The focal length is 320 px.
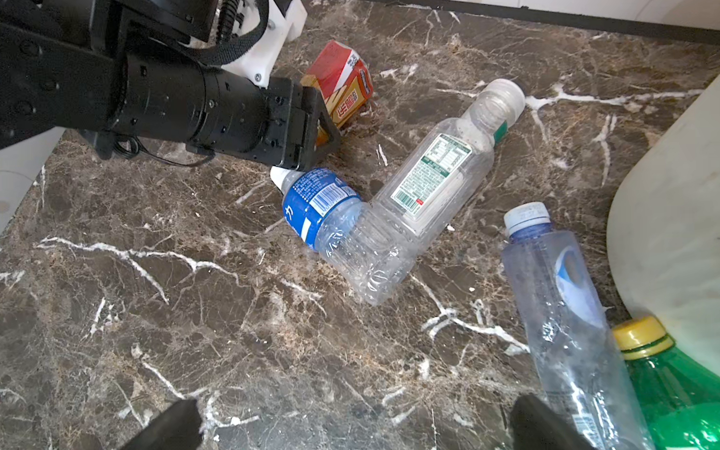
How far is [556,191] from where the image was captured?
0.302 meters

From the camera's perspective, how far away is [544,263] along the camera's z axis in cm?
23.8

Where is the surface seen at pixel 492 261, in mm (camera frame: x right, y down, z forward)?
(120, 31, 295)

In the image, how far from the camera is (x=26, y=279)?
405mm

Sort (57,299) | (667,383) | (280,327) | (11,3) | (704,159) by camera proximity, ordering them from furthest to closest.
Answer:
(57,299), (280,327), (667,383), (704,159), (11,3)

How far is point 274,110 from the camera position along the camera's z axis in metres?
0.259

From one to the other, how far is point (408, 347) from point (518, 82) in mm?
277

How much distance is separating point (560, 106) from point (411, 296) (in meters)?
0.231

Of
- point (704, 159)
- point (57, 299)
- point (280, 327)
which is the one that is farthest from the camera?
point (57, 299)

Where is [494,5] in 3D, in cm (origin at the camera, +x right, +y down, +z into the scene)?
(16.4, -25.1, 40.1)

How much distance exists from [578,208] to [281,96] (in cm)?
27.3

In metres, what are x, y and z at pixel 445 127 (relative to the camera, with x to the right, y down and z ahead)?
(0.074, -0.079, 0.284)

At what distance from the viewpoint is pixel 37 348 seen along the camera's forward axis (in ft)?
1.216

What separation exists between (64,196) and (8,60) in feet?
1.334

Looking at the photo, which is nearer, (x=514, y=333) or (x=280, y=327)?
(x=514, y=333)

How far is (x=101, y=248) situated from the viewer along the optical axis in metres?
0.394

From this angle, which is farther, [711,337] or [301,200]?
[301,200]

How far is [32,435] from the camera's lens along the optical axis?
0.339 metres

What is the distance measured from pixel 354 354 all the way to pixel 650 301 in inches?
8.95

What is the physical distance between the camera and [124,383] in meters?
0.334

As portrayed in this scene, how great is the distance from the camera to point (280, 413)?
293mm

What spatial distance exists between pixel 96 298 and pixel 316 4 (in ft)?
1.451

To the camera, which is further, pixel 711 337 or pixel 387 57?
pixel 387 57
